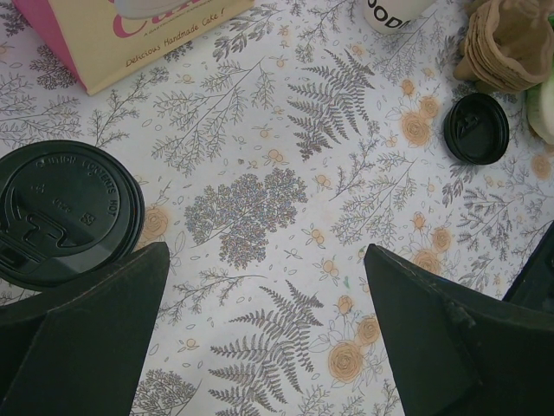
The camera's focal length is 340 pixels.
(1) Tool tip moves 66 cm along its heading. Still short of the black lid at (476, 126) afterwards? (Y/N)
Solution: N
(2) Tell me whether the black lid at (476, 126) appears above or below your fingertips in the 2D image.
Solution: above
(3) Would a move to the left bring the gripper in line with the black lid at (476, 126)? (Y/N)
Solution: N
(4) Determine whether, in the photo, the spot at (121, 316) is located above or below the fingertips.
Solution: below
